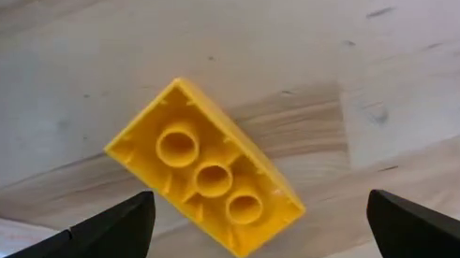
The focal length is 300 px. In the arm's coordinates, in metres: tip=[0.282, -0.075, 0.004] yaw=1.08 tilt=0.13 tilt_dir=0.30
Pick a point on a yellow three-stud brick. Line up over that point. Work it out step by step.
Yellow three-stud brick: at (205, 193)
Going straight down, the gripper lands at: (263, 202)
Offset right in the image ≈ -0.021 m
Offset up in the image ≈ 0.007 m
Image right, in the arm's axes = (cos(yaw), sin(yaw)) = (cos(1.08), sin(1.08)) = (0.471, 0.882)
Image up, in the arm's axes = (-sin(yaw), cos(yaw)) = (-0.882, 0.471)
Move = offset right * image right + offset up * image up = -0.021 * (0.471, 0.882) + 0.007 * (-0.882, 0.471) = (-0.016, -0.015) m
Target = tip + move = (0.282, -0.075) + (-0.016, -0.015) = (0.266, -0.090) m
Length of the move = sqrt((-0.016)^2 + (-0.015)^2) = 0.022 m
Lined up before moving (within 0.02 m)? 0.022 >= 0.02, so no
